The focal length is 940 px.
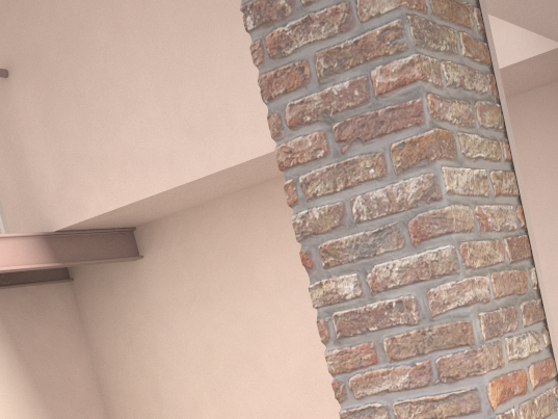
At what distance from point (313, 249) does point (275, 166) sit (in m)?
3.37

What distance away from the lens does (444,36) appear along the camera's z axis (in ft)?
7.17

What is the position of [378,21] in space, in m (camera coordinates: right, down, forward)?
(0.21, -0.38, 2.10)

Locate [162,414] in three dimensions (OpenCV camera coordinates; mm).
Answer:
(-822, 1403, 6579)

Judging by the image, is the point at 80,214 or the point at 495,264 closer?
the point at 495,264

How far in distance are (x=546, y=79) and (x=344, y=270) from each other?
3.01m

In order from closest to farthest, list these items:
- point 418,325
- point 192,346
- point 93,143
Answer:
point 418,325 → point 93,143 → point 192,346

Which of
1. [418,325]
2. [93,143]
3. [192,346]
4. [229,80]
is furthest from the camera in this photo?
[192,346]

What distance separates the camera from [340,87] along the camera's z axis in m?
2.15

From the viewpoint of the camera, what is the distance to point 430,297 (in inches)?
79.9

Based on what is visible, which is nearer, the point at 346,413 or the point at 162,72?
the point at 346,413

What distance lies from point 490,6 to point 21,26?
3464mm

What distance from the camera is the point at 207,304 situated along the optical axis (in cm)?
630

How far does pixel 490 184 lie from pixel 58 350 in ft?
16.6

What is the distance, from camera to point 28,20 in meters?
6.08

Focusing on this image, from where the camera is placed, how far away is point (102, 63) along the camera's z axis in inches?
227

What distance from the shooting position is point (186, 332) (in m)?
6.42

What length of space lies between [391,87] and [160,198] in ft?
12.4

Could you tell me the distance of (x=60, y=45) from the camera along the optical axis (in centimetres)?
594

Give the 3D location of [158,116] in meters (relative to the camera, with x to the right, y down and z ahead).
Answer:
(-0.64, -0.47, 5.55)

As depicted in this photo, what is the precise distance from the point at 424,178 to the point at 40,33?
441cm

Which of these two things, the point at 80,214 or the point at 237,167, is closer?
the point at 237,167

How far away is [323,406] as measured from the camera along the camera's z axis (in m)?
5.80
